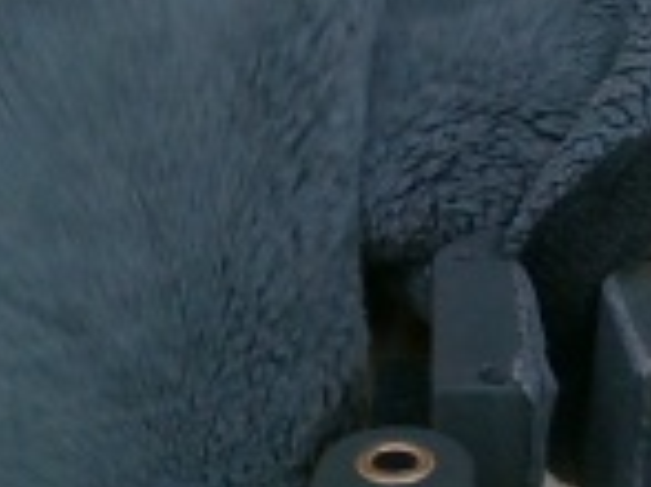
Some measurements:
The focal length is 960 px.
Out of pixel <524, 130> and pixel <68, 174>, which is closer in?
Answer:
Pixel <524, 130>
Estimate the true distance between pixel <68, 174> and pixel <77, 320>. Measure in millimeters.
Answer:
30 millimeters
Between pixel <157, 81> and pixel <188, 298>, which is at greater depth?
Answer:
Pixel <157, 81>
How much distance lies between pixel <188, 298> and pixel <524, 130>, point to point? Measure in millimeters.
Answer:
61 millimeters
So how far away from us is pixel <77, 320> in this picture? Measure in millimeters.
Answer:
168 millimeters
